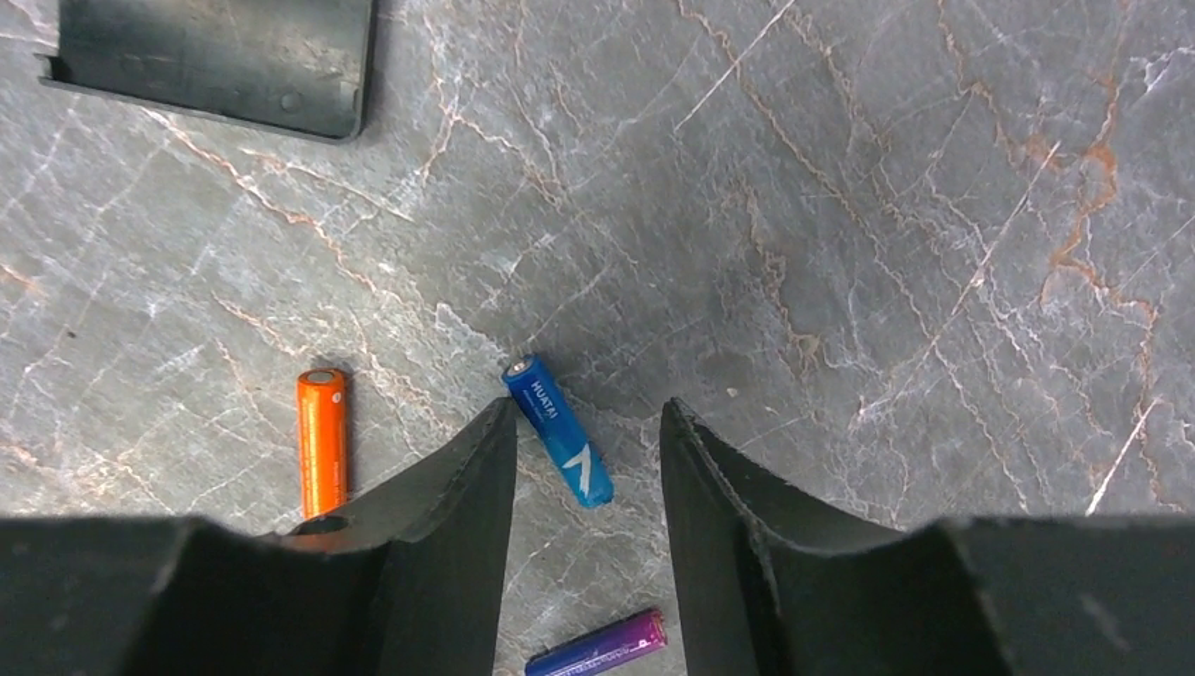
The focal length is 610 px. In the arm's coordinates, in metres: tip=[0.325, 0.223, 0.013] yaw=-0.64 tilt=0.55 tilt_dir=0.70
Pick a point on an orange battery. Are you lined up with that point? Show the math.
Orange battery: pixel (322, 387)
Where the gripper would land: (585, 398)
Gap right in the picture ≈ -0.061 m
Gap up in the picture ≈ 0.010 m
Picture right, in the arm's axes = (cos(yaw), sin(yaw)) = (cos(-0.64), sin(-0.64)) = (0.802, -0.597)
Picture up, in the arm's axes = (-sin(yaw), cos(yaw)) = (0.597, 0.802)
Move = gap right · picture right + gap up · picture up = -0.061 · (0.802, -0.597) + 0.010 · (0.597, 0.802) = (-0.043, 0.044) m
New position = tip + move = (0.325, 0.223) + (-0.043, 0.044) = (0.282, 0.267) m
Distance to move = √((-0.043)² + 0.044²) = 0.062 m
Lined up (within 0.02 m)? 0.062 ≥ 0.02, so no
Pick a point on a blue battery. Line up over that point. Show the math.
Blue battery: pixel (529, 380)
Where the gripper would land: (585, 398)
Gap right in the picture ≈ -0.015 m
Gap up in the picture ≈ 0.008 m
Picture right, in the arm's axes = (cos(yaw), sin(yaw)) = (cos(-0.64), sin(-0.64)) = (0.802, -0.597)
Picture up, in the arm's axes = (-sin(yaw), cos(yaw)) = (0.597, 0.802)
Move = gap right · picture right + gap up · picture up = -0.015 · (0.802, -0.597) + 0.008 · (0.597, 0.802) = (-0.007, 0.015) m
New position = tip + move = (0.325, 0.223) + (-0.007, 0.015) = (0.318, 0.238) m
Distance to move = √((-0.007)² + 0.015²) = 0.017 m
Lined up before moving (within 0.02 m)? 0.017 < 0.02, so yes
